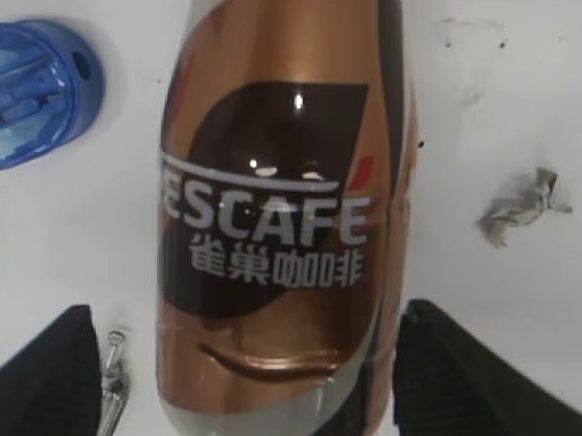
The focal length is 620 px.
As far as I can tell, the surface at [235, 275] is 12.1 cm from the camera.
The scene depth at the surface at [151, 269] is 18.8 cm.
Taking depth into account, the surface at [558, 224] and the surface at [395, 238] are 6.1 cm apart.
The distance from the camera to the surface at [103, 216] is 18.4 cm.
Between the surface at [103, 297] and the surface at [151, 269], the distance is 2.0 cm.
The photo places the surface at [521, 256] at a depth of 17.2 cm.
In this image, the depth of the surface at [395, 238] is roughly 13.0 cm.
The estimated depth of the surface at [558, 224] from the camera is 16.8 cm.
